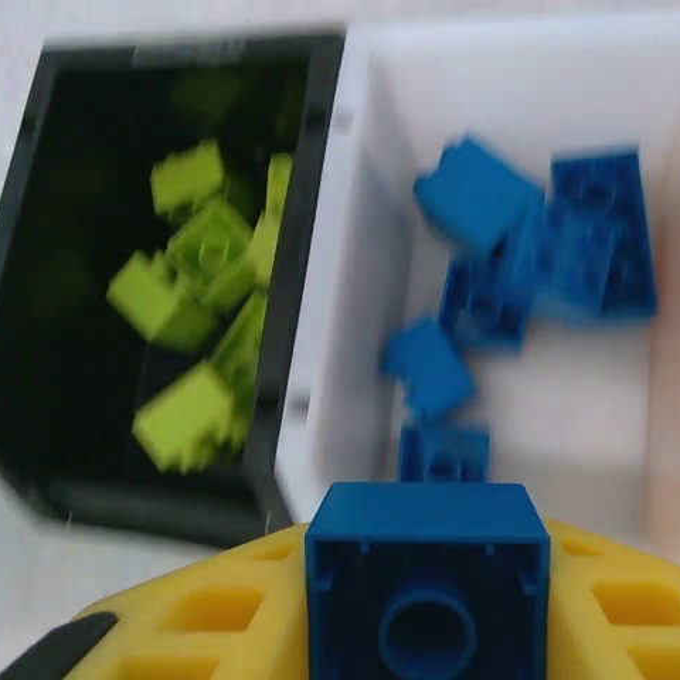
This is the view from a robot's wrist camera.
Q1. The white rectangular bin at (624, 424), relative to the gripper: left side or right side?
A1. right

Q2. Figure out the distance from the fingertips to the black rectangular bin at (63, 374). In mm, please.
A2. 190 millimeters

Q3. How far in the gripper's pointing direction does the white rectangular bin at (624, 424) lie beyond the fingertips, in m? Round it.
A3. 0.11 meters

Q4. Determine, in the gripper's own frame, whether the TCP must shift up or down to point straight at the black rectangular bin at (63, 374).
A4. down

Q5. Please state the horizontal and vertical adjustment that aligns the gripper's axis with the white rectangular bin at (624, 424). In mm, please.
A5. right by 76 millimeters, down by 48 millimeters

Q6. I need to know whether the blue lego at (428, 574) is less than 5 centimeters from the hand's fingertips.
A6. yes

